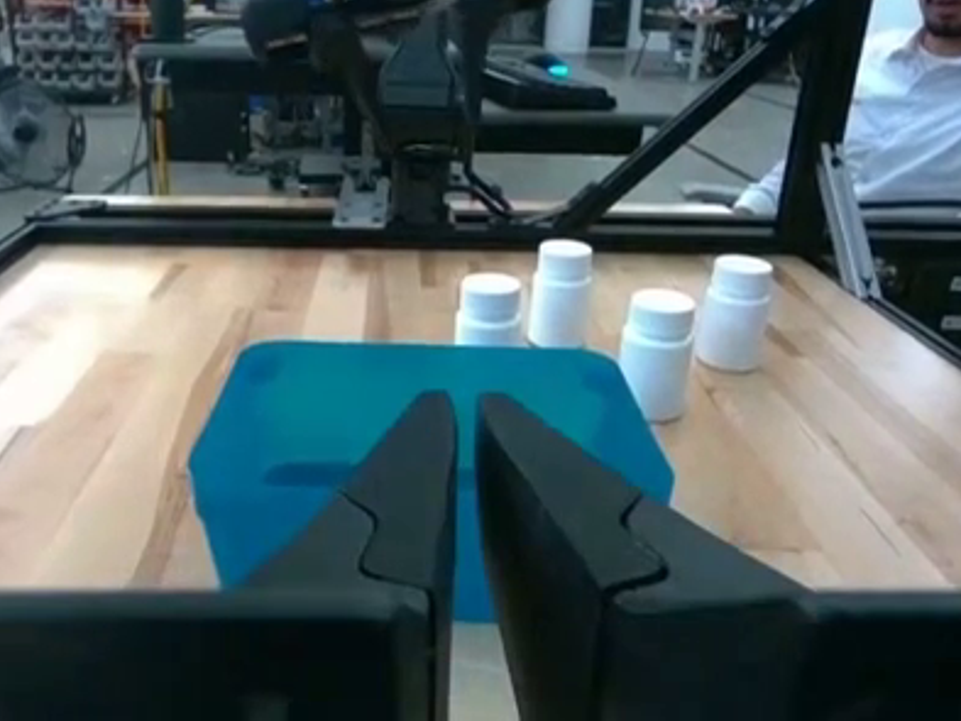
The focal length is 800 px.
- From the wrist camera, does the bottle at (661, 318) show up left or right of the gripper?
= right
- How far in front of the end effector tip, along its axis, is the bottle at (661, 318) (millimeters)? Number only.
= 324
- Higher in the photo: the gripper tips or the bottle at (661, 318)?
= the bottle at (661, 318)
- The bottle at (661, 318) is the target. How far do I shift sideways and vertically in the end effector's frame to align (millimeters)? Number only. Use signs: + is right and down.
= (142, 115)
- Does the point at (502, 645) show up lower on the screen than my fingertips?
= yes
